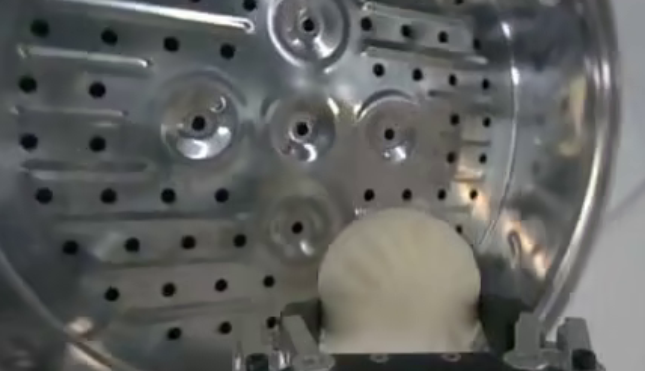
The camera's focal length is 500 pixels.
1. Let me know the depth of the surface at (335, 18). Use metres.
approx. 0.258 m
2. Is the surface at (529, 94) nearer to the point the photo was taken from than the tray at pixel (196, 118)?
nope
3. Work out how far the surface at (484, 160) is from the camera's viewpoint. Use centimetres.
approx. 30.4 cm
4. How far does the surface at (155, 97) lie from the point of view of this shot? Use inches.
approx. 9.2 in
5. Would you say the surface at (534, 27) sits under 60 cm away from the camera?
yep
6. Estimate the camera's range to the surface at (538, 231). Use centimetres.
approx. 27.9 cm
